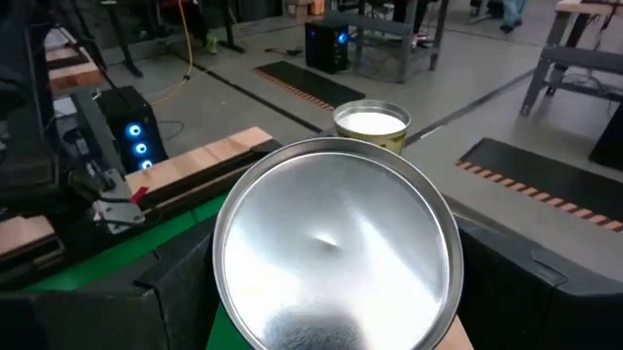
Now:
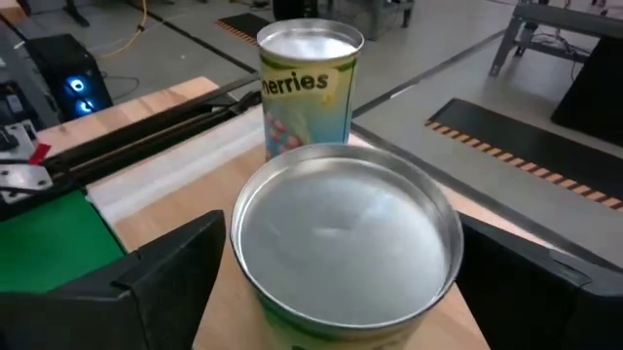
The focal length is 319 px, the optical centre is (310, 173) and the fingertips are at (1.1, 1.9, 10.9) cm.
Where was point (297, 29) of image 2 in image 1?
[360, 107]
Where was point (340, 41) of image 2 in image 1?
[392, 117]
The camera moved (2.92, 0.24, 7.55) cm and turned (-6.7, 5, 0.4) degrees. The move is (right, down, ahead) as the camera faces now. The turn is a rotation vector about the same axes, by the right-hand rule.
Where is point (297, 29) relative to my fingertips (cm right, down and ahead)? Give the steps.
Match in image 1: (360, 107)
Lens distortion: small
Without the rotation = (360, 107) rotated by (6.7, -5, -0.4) degrees = (332, 68)
Disparity in y = 68 - 29 = 39 px
Pixels from centre = 68 - 173 = -105 px
Depth = (focal length × move down - pixels from centre × move ahead) / disparity = (319 × 0.24 - (-105) × 7.55) / 39 = (76.56 - (-792.75)) / 39 = 869.31 / 39 = 22.3 cm
Right of the camera = (x - centre x) × depth / focal length = (297 - 310) × 22.3 / 319 = -0.9 cm
Down from the camera = (y - centre y) × depth / focal length = (29 - 173) × 22.3 / 319 = -10.1 cm
From the fingertips = (right, down, depth) - fingertips = (-0.9, -10.1, 22.3) - (1.1, 1.9, 10.9) = (-2.0, -12.0, 11.4) cm
Between the fingers? no
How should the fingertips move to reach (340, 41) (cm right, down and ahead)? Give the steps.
Match in image 1: (392, 117)
Lens distortion: small
Without the rotation = (392, 117) rotated by (6.7, -5, -0.4) degrees = (364, 78)
Disparity in y = 78 - 41 = 37 px
Pixels from centre = 78 - 173 = -95 px
Depth = (focal length × move down - pixels from centre × move ahead) / disparity = (319 × 0.24 - (-95) × 7.55) / 37 = (76.56 - (-717.25)) / 37 = 793.81 / 37 = 21.5 cm
Right of the camera = (x - centre x) × depth / focal length = (340 - 310) × 21.5 / 319 = 2.0 cm
Down from the camera = (y - centre y) × depth / focal length = (41 - 173) × 21.5 / 319 = -8.9 cm
From the fingertips = (right, down, depth) - fingertips = (2.0, -8.9, 21.5) - (1.1, 1.9, 10.9) = (0.9, -10.8, 10.6) cm
Between the fingers? no
